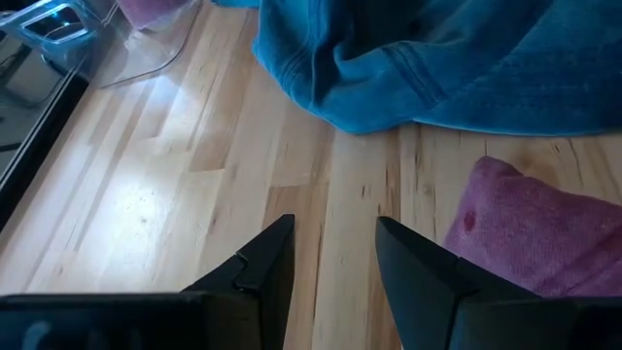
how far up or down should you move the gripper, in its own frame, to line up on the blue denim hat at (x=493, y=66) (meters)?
0.054 up

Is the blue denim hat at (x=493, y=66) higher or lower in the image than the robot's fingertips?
higher

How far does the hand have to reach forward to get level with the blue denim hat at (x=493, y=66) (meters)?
0.086

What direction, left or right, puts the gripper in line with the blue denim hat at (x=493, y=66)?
right

